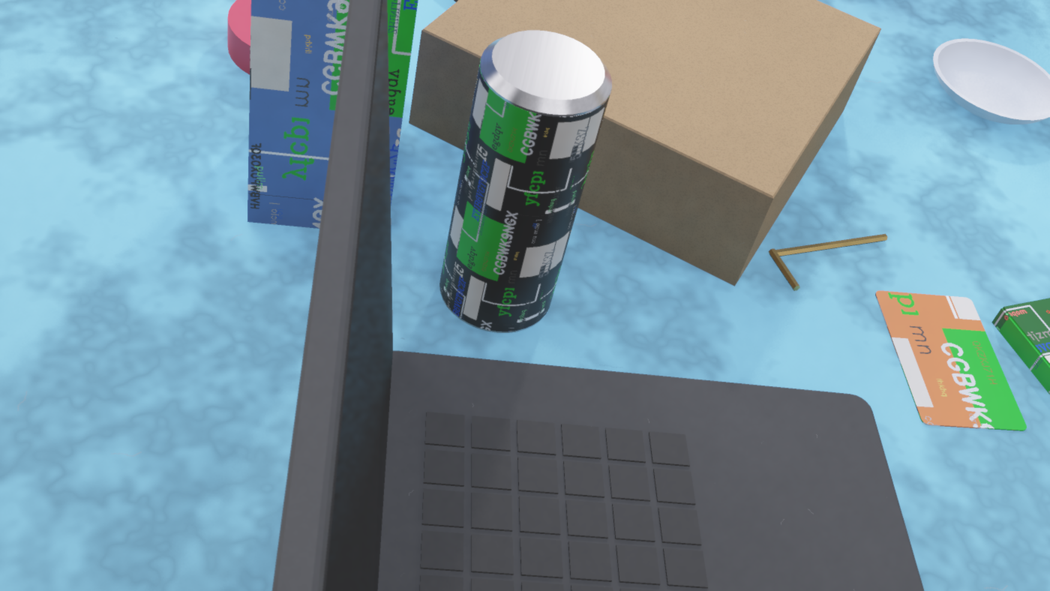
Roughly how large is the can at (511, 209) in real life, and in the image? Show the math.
Real span ≈ 13.8 cm
Edge pixels: (482, 329), (556, 33)
Span in pixels = √((556 − 482)² + (329 − 33)²) = 305 px
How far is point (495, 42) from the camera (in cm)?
47.6
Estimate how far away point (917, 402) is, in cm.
56.6
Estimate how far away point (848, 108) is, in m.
0.73
